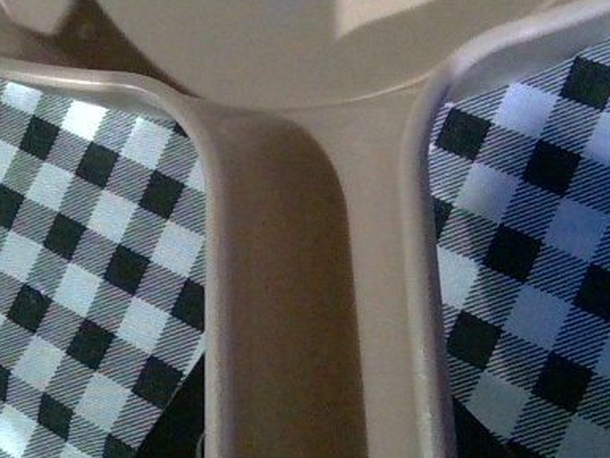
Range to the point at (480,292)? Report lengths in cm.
14.2 cm
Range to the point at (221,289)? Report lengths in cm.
7.7 cm
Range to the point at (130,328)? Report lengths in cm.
15.2 cm
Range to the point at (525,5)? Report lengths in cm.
14.7 cm
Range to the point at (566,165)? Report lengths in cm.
14.3 cm
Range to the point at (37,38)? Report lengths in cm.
16.3 cm
